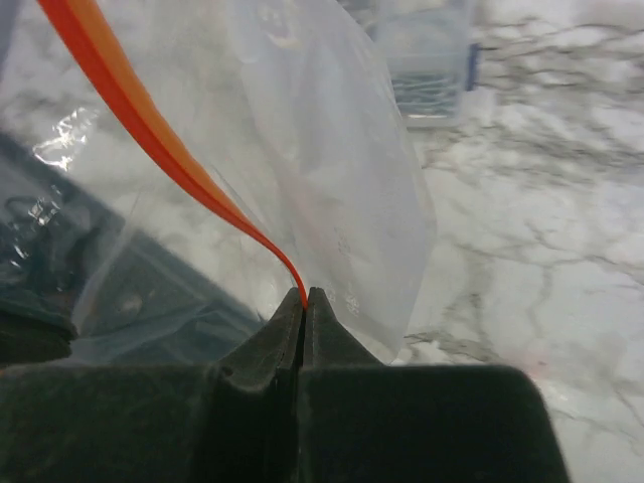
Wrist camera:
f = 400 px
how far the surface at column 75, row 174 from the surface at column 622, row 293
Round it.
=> 22 inches
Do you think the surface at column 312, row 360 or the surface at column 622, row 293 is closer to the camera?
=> The surface at column 312, row 360
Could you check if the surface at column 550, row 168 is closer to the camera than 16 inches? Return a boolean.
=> True
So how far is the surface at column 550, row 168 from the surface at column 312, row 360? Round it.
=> 12 inches
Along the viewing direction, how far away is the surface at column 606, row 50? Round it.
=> 11 inches
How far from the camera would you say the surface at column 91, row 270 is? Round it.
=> 18 inches
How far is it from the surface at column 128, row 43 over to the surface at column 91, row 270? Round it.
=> 10 inches
